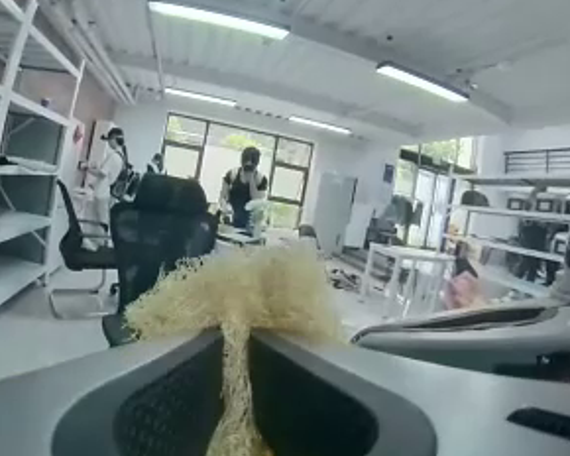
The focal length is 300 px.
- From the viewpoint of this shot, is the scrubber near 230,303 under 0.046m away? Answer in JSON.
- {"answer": false}
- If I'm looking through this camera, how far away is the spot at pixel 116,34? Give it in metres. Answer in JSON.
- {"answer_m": 2.93}
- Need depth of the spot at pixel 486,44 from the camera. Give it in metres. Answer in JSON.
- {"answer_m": 2.35}
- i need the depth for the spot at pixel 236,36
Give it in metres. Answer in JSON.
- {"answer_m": 2.92}
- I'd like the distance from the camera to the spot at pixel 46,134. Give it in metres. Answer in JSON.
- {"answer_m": 1.94}
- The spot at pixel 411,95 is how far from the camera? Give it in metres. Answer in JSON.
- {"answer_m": 3.84}
